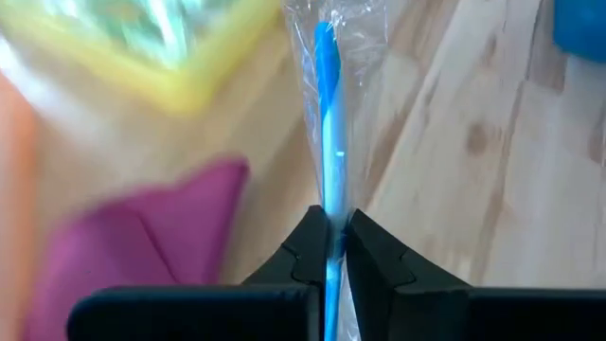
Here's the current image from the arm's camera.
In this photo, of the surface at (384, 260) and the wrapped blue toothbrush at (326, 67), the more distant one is the wrapped blue toothbrush at (326, 67).
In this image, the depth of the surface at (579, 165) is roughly 28.5 centimeters.
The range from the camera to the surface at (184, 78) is 22.6 centimeters.
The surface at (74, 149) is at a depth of 24.2 centimeters.
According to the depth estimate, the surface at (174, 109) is 26.1 centimeters from the camera.
